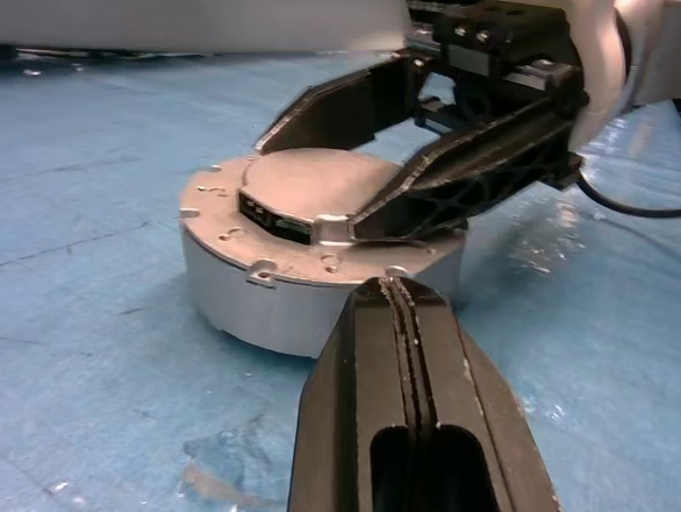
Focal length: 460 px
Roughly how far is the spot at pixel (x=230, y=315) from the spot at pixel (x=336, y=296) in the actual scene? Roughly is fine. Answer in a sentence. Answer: The segment joining the spot at pixel (x=230, y=315) and the spot at pixel (x=336, y=296) has a length of 3cm.
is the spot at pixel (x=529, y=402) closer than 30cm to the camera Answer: Yep.
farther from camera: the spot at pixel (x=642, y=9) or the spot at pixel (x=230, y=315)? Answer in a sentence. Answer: Comparing the spot at pixel (x=642, y=9) with the spot at pixel (x=230, y=315), the object at greater depth is the spot at pixel (x=642, y=9).
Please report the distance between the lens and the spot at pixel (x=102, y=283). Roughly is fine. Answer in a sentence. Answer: The estimated depth of the spot at pixel (x=102, y=283) from the camera is 17cm.
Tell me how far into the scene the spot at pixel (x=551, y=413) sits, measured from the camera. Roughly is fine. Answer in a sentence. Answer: The distance from the camera to the spot at pixel (x=551, y=413) is 13cm.
